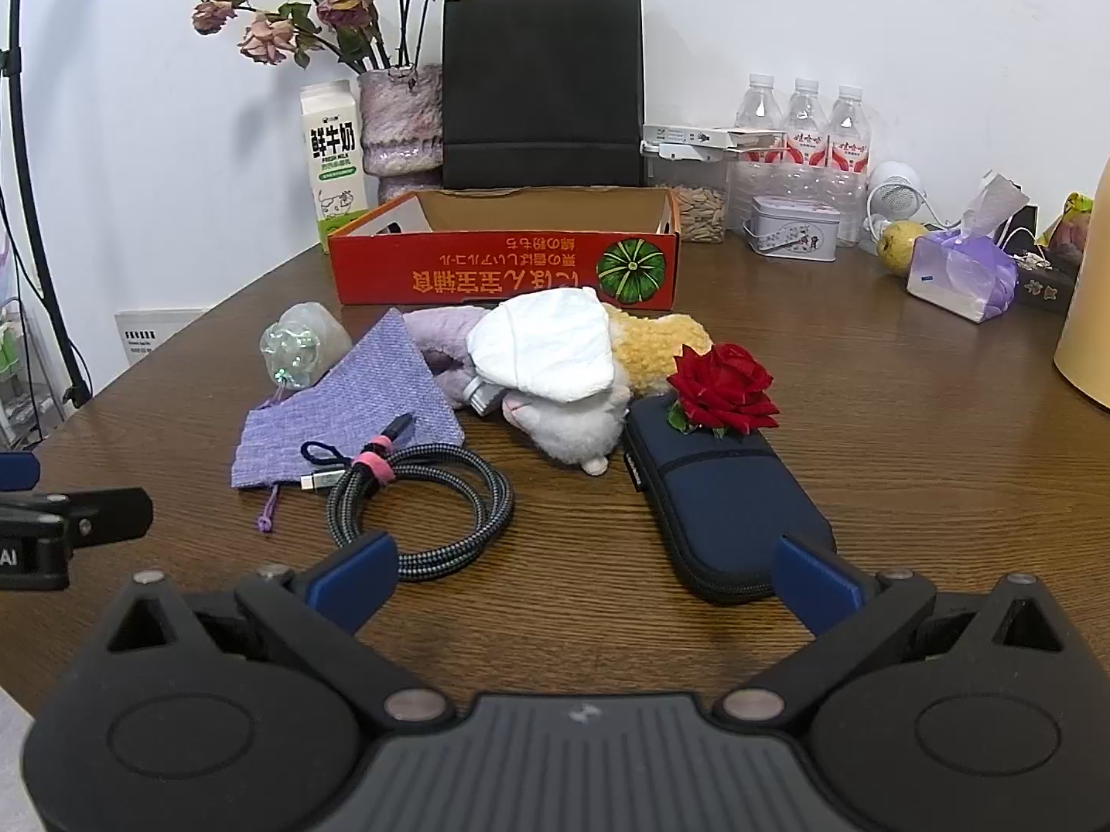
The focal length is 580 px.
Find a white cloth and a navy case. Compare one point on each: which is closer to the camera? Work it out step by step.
White cloth: at (544, 343), depth ≈ 30.3 cm
Navy case: at (725, 500), depth ≈ 24.4 cm
Depths: 24.4 < 30.3
Closer to the camera: navy case
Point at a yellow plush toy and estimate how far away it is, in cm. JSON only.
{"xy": [647, 347], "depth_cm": 32.9}
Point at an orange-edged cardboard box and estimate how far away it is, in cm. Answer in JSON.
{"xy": [428, 246], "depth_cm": 48.2}
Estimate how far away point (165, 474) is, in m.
0.30
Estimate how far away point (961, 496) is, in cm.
27.4
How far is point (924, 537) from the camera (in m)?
0.25
